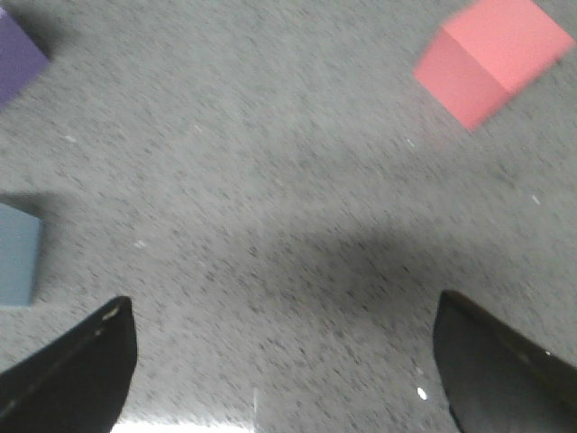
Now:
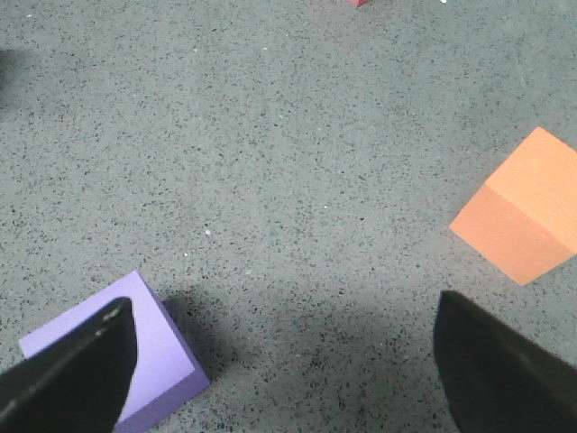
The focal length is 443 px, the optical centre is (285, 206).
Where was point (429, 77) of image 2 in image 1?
[552, 242]
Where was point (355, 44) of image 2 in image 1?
[463, 190]
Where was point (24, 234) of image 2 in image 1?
out of view
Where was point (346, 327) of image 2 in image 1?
out of view
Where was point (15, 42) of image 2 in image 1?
[55, 182]
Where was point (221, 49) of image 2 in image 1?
[301, 195]
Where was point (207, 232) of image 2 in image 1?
out of view
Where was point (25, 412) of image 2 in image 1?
on the gripper
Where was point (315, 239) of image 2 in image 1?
out of view
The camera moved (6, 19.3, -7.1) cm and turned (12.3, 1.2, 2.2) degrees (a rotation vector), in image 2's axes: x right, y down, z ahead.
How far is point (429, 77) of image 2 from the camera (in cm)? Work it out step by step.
In image 1: (552, 242)
Lens distortion: small
Without the rotation = (552, 242) rotated by (-12.3, -1.2, -2.2) degrees = (553, 329)
Parallax in y = 329 - 77 = 252 px
Pixels from centre = 329 - 206 = 123 px
Depth = (focal length * move down - pixels from centre * move ahead) / parallax = (443 * 19.3 - 123 * (-7.1)) / 252 = (8549.9 - (-873.3)) / 252 = 9423.2 / 252 = 37.4 cm
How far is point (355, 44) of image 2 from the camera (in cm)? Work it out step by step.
In image 1: (463, 190)
Lens distortion: small
Without the rotation = (463, 190) rotated by (-12.3, -1.2, -2.2) degrees = (456, 279)
Parallax in y = 279 - 44 = 235 px
Pixels from centre = 279 - 206 = 73 px
Depth = (focal length * move down - pixels from centre * move ahead) / parallax = (443 * 19.3 - 73 * (-7.1)) / 235 = (8549.9 - (-518.3)) / 235 = 9068.2 / 235 = 38.6 cm
